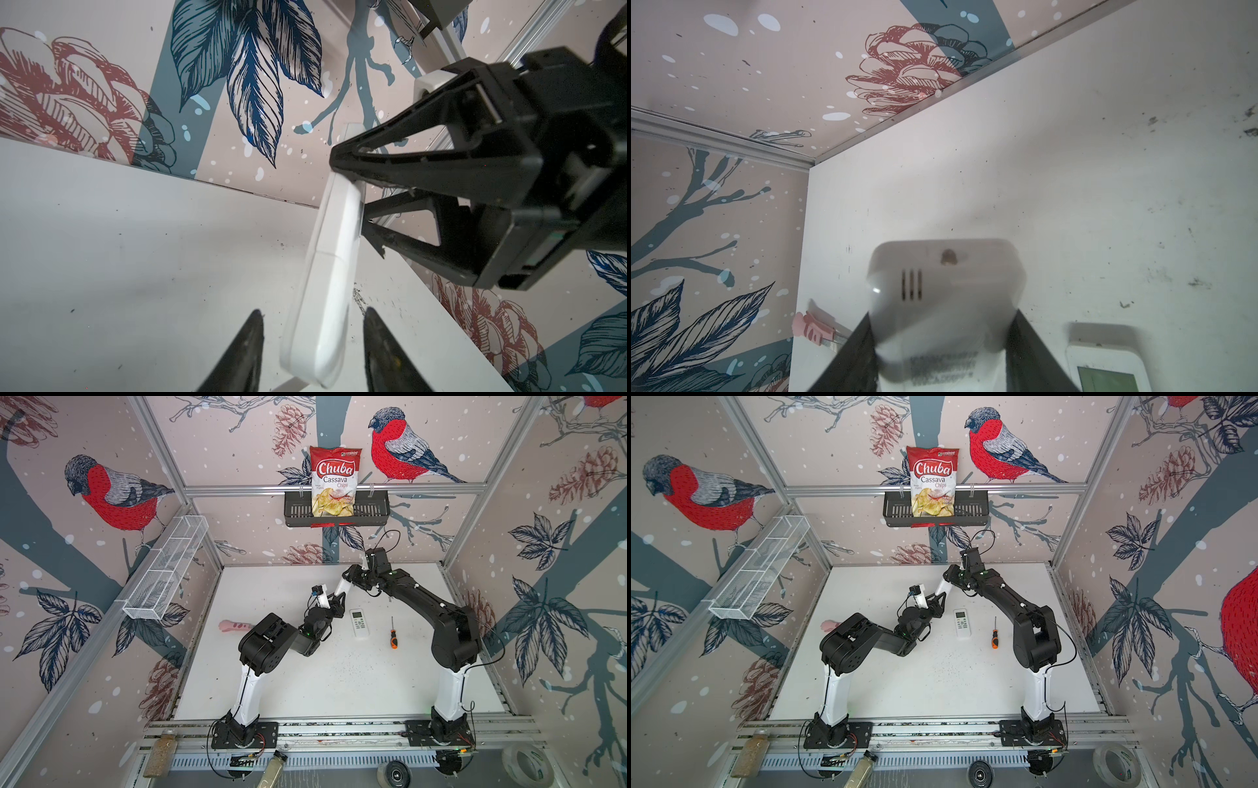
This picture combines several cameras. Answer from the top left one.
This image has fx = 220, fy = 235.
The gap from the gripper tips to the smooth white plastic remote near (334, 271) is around 2.5 cm.
